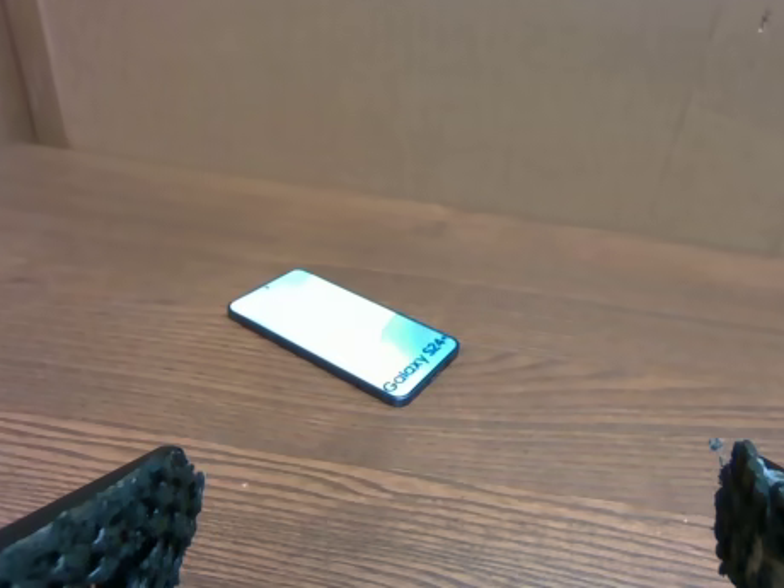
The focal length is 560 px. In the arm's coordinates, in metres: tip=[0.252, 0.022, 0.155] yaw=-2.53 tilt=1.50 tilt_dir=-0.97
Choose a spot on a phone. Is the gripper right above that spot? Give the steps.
Phone: pixel (363, 341)
Going straight down, the gripper lands: below the image
Error right in the image ≈ -0.049 m
Error up in the image ≈ 0.247 m
Image right, in the arm's axes = (cos(yaw), sin(yaw)) = (cos(-2.53), sin(-2.53)) = (-0.819, -0.574)
Image up, in the arm's axes = (-sin(yaw), cos(yaw)) = (0.574, -0.819)
Move = error right × image right + error up × image up = -0.049 × (-0.819, -0.574) + 0.247 × (0.574, -0.819) = (0.182, -0.174) m
Goal = tip + move = (0.252, 0.022) + (0.182, -0.174) = (0.434, -0.152) m
Distance to move = √(0.182² + (-0.174)²) = 0.252 m
Lined up (within 0.02 m)? 0.252 ≥ 0.02, so no
